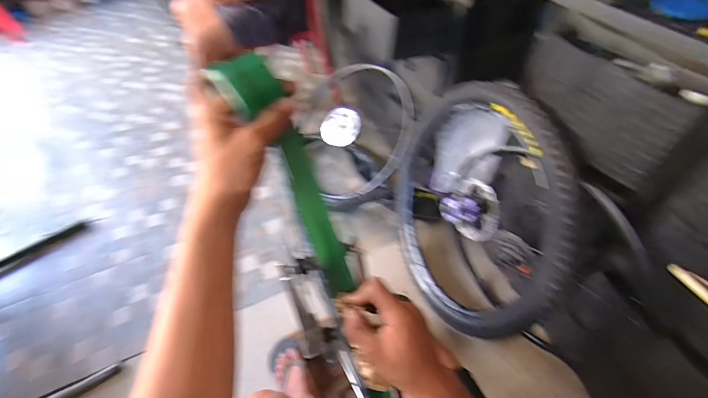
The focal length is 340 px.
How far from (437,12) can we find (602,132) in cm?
67.5

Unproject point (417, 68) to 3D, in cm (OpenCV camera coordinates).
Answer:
(22.5, -46.3, 119.2)

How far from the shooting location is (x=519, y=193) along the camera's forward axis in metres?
0.901

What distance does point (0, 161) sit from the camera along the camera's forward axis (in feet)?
6.152

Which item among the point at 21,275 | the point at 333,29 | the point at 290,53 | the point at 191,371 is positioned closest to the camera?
the point at 191,371

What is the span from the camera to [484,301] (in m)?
1.137

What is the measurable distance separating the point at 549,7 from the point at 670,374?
0.800m

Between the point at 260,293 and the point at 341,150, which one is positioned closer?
the point at 260,293

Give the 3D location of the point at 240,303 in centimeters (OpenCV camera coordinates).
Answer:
(-39.6, 36.4, 117.2)

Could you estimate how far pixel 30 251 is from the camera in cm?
141.0

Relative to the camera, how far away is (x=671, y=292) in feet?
2.040

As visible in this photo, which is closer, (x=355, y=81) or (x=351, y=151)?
(x=351, y=151)

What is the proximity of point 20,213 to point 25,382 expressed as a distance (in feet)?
3.782

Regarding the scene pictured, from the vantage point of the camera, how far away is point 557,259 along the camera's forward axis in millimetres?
682

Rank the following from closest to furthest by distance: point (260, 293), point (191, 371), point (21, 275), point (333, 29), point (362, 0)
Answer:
point (191, 371) < point (362, 0) < point (260, 293) < point (21, 275) < point (333, 29)

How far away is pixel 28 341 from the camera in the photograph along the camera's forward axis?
1.230 m

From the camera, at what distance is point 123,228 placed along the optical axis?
58.37 inches

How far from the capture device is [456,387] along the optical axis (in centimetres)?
36.9

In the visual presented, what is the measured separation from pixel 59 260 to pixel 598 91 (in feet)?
6.286

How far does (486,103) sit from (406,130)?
473 mm

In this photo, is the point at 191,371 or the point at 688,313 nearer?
the point at 191,371

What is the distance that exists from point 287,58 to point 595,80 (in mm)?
1919

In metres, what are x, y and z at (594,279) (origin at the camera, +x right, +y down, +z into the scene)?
(0.542, 0.182, 0.757)
